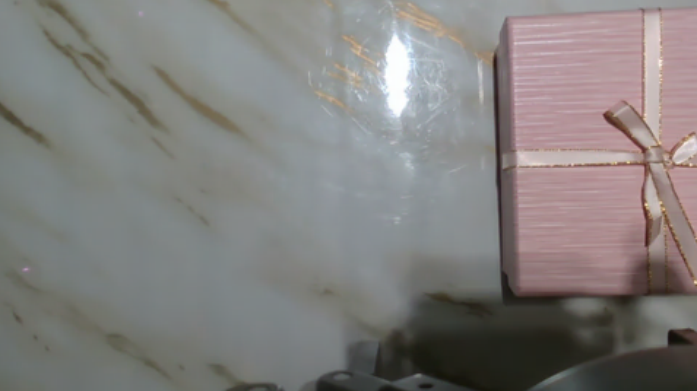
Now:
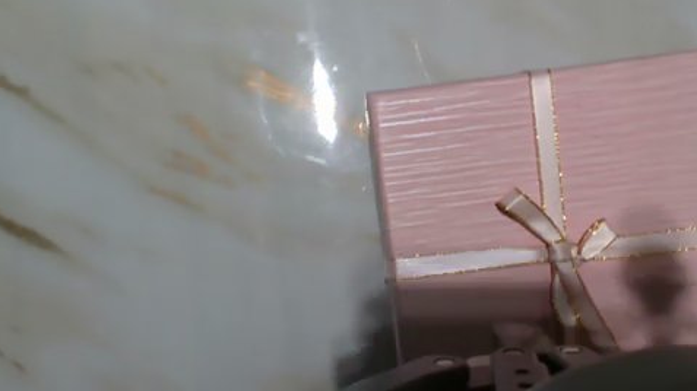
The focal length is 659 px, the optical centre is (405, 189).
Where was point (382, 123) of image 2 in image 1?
[516, 41]
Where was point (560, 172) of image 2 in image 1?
[661, 93]
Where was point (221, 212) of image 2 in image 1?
[368, 115]
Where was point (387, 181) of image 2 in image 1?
[516, 88]
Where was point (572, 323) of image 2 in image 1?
[658, 214]
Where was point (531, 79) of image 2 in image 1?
[644, 15]
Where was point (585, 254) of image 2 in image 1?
[675, 160]
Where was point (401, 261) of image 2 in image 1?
[520, 153]
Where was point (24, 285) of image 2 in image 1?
[212, 158]
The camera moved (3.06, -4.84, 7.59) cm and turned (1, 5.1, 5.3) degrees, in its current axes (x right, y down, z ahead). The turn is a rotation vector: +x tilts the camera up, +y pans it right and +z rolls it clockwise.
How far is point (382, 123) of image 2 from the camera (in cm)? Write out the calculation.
Same point in image 1: (516, 41)
Lens distortion: small
Corrected for the turn = (516, 41) rotated by (-1, -5.1, -5.3) degrees = (443, 48)
Shift in y = 48 − 123 = -75 px
Pixels from centre = 48 − 189 = -141 px
Depth = (focal length × move down − pixels from centre × move ahead) / shift = (659 × (-4.84) − (-141) × 7.59) / (-75) = (-3189.56 − (-1070.19)) / (-75) = -2119.37 / (-75) = 28.3 cm
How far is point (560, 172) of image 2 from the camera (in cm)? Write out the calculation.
Same point in image 1: (661, 93)
Lens distortion: small
Corrected for the turn = (661, 93) rotated by (-1, -5.1, -5.3) degrees = (586, 87)
Shift in y = 87 − 172 = -85 px
Pixels from centre = 87 − 189 = -102 px
Depth = (focal length × move down − pixels from centre × move ahead) / shift = (659 × (-4.84) − (-102) × 7.59) / (-85) = (-3189.56 − (-774.18)) / (-85) = -2415.38 / (-85) = 28.4 cm
